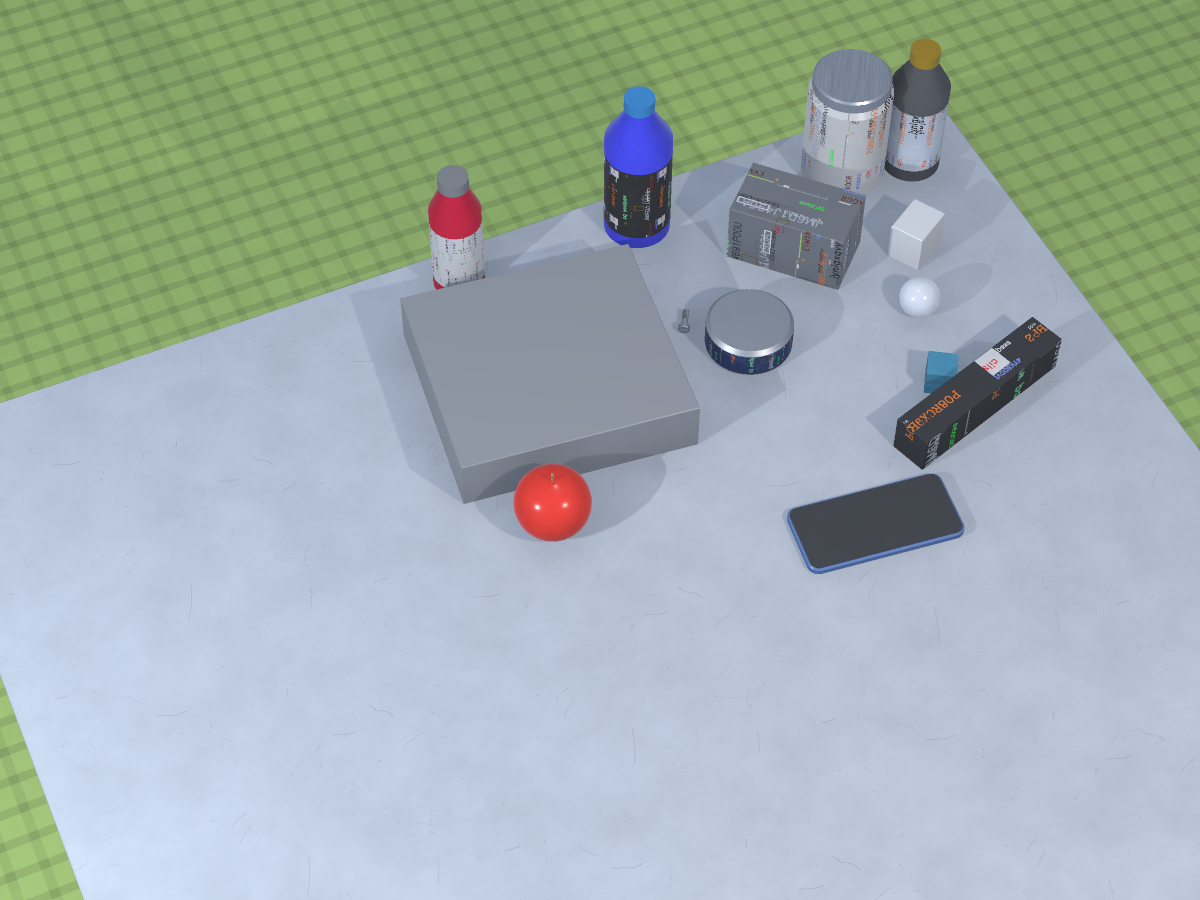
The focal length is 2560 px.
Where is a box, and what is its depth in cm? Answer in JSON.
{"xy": [795, 225], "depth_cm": 248.1}
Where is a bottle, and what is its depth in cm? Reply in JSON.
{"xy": [638, 172], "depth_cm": 246.8}
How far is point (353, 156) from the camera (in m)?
3.55
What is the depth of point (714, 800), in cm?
217.9
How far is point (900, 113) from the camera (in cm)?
254.4
